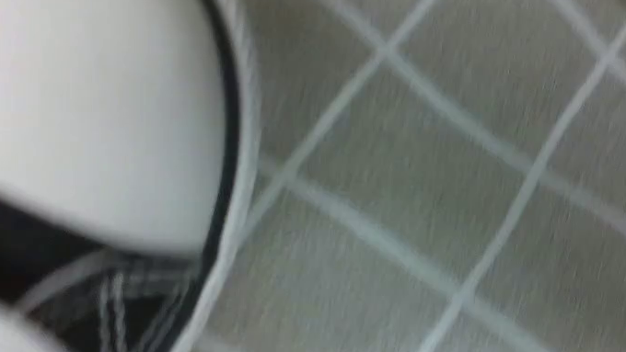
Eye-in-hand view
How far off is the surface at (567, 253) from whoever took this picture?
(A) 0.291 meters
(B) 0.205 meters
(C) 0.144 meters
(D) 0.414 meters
B
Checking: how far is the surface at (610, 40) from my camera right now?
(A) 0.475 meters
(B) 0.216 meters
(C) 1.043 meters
B
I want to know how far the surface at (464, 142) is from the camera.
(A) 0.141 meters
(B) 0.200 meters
B
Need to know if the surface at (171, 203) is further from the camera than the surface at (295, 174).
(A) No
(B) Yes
A
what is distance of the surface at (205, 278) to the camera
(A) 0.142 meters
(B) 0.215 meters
A
